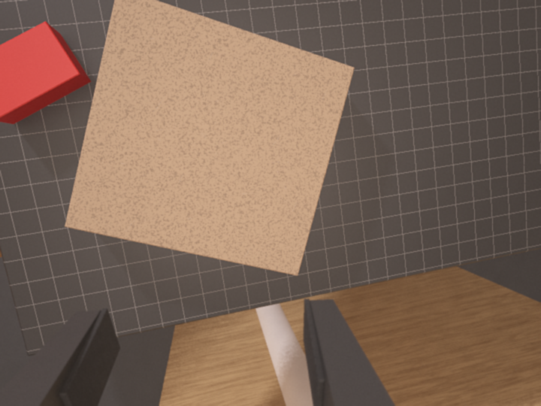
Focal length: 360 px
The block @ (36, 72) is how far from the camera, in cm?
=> The distance between the lens and the block @ (36, 72) is 25.7 centimeters.
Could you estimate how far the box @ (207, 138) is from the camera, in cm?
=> The box @ (207, 138) is at a depth of 26.7 centimeters.
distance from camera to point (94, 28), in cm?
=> The range from the camera to point (94, 28) is 28.5 centimeters.
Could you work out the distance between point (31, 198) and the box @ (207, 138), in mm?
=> Going straight from point (31, 198) to the box @ (207, 138) covers 156 millimeters.
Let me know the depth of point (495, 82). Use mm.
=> In this image, the depth of point (495, 82) is roughly 349 millimeters.
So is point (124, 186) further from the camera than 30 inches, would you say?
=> no
